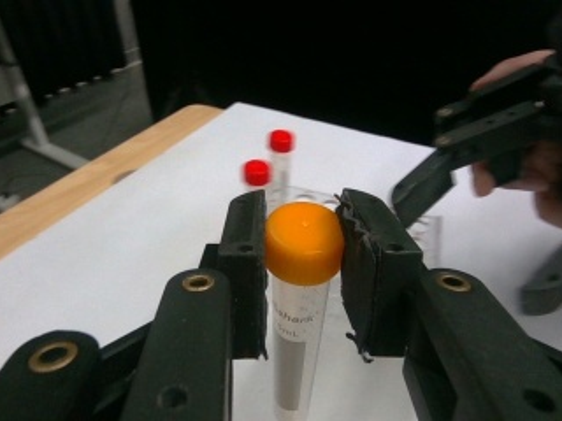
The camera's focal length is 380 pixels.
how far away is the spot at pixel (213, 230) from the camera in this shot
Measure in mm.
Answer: I'd say 405 millimeters.
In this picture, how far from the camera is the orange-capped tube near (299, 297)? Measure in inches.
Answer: I'd estimate 4 inches.
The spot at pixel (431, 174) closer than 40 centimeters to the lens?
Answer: yes
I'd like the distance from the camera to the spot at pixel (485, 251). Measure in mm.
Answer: Somewhere near 392 millimeters.
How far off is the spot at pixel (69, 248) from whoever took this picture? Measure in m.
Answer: Maybe 0.38 meters.
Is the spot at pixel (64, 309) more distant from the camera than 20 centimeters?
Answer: yes
